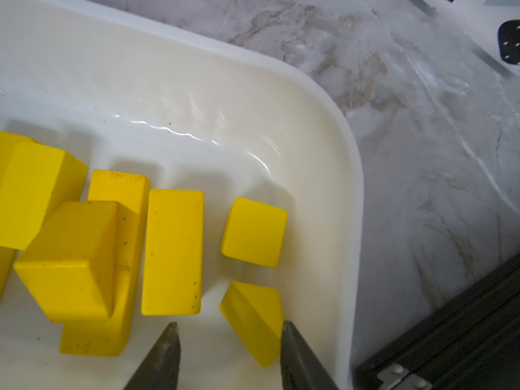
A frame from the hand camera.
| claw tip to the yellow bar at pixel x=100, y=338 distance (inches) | 2.8 |
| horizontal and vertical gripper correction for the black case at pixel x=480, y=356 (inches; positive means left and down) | [-4.8, 1.0] |
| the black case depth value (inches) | 4.5 |
